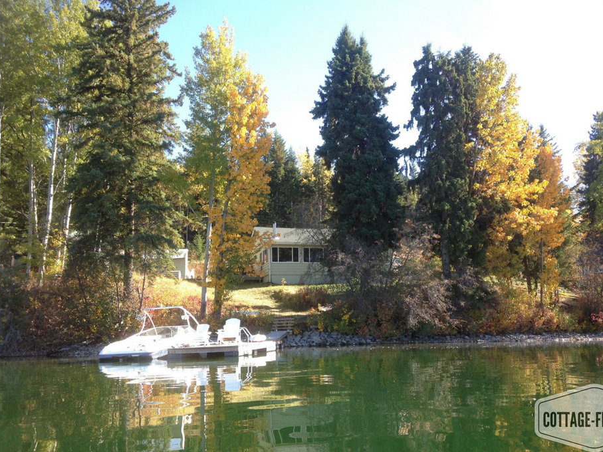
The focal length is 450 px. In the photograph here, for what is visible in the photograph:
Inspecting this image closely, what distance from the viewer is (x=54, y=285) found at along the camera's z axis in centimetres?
2139

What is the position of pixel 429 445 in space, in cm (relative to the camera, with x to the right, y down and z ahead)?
(180, 309, 629)

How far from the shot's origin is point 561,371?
39.8 ft

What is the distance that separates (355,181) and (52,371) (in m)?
16.6

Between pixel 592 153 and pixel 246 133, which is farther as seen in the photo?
pixel 592 153

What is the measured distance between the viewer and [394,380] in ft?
37.9

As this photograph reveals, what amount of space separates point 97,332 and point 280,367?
10.8m

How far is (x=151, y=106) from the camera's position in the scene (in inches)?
845

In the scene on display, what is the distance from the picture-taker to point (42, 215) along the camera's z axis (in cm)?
2827

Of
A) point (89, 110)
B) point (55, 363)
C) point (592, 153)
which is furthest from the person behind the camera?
point (592, 153)

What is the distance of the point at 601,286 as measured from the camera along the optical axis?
2474 centimetres

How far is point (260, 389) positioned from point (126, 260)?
12804 millimetres

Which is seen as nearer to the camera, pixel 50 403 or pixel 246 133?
pixel 50 403

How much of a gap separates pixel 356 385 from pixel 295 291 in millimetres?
17751

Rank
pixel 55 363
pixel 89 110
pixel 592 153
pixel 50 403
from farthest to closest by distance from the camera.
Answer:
pixel 592 153
pixel 89 110
pixel 55 363
pixel 50 403

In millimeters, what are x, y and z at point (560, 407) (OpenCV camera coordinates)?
(4838, 3400, 8290)

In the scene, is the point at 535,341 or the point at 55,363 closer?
the point at 55,363

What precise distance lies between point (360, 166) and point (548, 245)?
1122cm

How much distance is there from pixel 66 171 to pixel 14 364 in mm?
10903

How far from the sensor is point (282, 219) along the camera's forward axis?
48.6 meters

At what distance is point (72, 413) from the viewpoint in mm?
8712

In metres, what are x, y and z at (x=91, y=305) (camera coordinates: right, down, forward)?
(-9.75, 3.69, 21.17)

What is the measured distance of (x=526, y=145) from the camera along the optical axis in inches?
936
